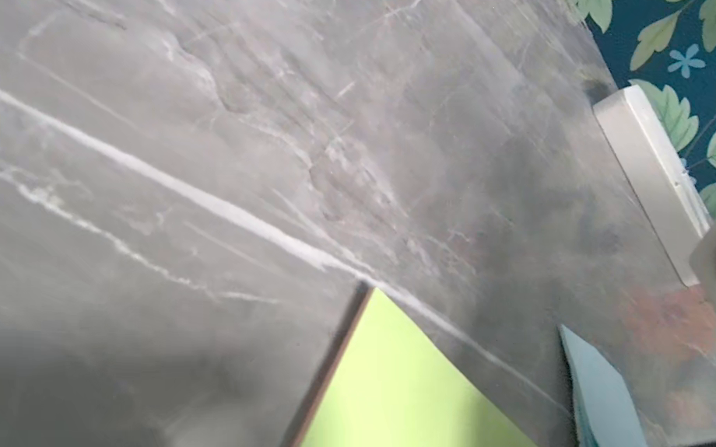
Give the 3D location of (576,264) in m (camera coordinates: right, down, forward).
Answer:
(0.106, 0.019, 0.268)

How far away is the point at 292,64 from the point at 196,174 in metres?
0.06

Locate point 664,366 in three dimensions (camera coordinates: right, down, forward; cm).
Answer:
(16.5, 7.3, 30.2)

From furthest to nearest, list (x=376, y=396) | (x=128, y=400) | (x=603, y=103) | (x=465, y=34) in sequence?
(x=603, y=103) > (x=465, y=34) > (x=376, y=396) > (x=128, y=400)

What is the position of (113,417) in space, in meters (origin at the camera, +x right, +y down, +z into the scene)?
(-0.043, 0.032, 0.090)

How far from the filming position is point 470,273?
19.4 centimetres

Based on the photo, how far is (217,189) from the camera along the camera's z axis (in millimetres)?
124

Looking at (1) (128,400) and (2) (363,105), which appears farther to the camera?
(2) (363,105)

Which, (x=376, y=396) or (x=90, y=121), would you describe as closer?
(x=90, y=121)

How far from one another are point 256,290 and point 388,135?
0.285ft

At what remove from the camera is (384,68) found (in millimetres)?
205

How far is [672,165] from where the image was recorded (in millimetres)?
407

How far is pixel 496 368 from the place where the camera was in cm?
18.3

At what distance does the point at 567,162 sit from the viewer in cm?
32.0

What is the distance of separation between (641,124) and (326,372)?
0.36m

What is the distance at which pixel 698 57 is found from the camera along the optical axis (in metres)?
0.51

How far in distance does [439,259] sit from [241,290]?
8.4 centimetres

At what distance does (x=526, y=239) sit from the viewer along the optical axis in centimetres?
23.8

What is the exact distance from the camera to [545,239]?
25.3 cm

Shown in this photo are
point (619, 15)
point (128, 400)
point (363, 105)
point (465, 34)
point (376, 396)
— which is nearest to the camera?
point (128, 400)

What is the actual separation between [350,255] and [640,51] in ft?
1.67

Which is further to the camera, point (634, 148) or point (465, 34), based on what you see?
point (634, 148)
